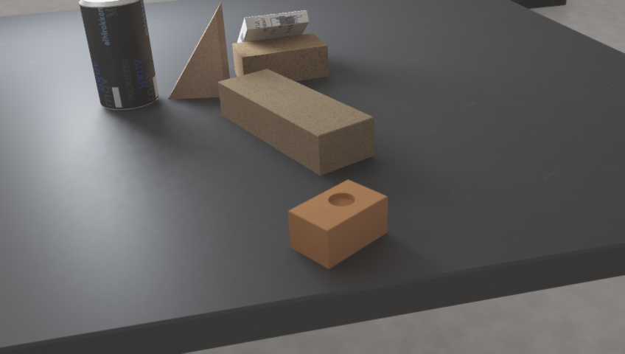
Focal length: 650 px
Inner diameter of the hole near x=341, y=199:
2.0 cm
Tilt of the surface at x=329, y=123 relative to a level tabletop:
0°
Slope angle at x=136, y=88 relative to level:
90°
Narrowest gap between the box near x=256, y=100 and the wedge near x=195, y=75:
4.8 cm
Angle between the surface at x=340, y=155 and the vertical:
0°
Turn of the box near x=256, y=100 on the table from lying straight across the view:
55°
